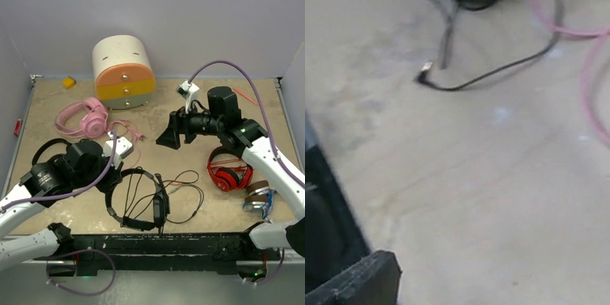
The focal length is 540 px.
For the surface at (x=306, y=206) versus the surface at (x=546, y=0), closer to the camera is the surface at (x=306, y=206).
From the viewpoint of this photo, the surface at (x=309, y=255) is 9.0 inches away.
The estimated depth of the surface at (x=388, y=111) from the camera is 22.4 inches.
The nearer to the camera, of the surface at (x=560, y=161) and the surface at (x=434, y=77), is the surface at (x=560, y=161).
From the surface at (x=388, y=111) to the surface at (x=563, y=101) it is 7.6 inches.
